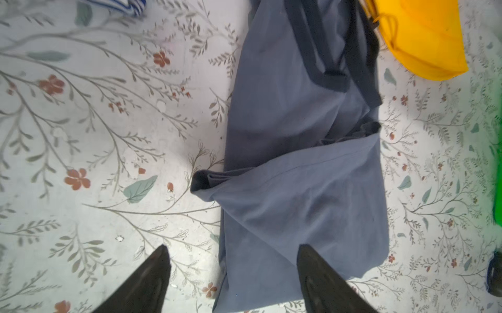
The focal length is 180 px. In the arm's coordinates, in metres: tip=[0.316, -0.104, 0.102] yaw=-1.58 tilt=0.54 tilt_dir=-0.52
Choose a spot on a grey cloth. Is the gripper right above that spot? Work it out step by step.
Grey cloth: at (297, 190)
Spot straight below the gripper: (210, 207)
Gap right in the image ≈ 0.084 m
Gap up in the image ≈ 0.017 m
Image right, in the arm's axes = (cos(yaw), sin(yaw)) = (cos(-1.58), sin(-1.58)) = (-0.009, -1.000)
Image up, in the arm's axes = (-sin(yaw), cos(yaw)) = (1.000, -0.009)
Move = gap right × image right + gap up × image up = 0.084 × (-0.009, -1.000) + 0.017 × (1.000, -0.009) = (0.016, -0.084) m
New position = tip + move = (0.316, -0.104) + (0.016, -0.084) = (0.332, -0.188) m
Length of the move = √(0.016² + (-0.084)²) = 0.086 m
Lined up (within 0.02 m)? 0.086 ≥ 0.02, so no
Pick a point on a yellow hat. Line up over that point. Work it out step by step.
Yellow hat: at (419, 27)
Spot straight below the gripper: (210, 207)
Gap right in the image ≈ 0.294 m
Gap up in the image ≈ 0.220 m
Image right, in the arm's axes = (cos(yaw), sin(yaw)) = (cos(-1.58), sin(-1.58)) = (-0.009, -1.000)
Image up, in the arm's axes = (-sin(yaw), cos(yaw)) = (1.000, -0.009)
Move = gap right × image right + gap up × image up = 0.294 × (-0.009, -1.000) + 0.220 × (1.000, -0.009) = (0.217, -0.296) m
New position = tip + move = (0.316, -0.104) + (0.217, -0.296) = (0.533, -0.400) m
Length of the move = √(0.217² + (-0.296)²) = 0.367 m
Lined up to begin with (within 0.02 m)? 0.367 ≥ 0.02, so no
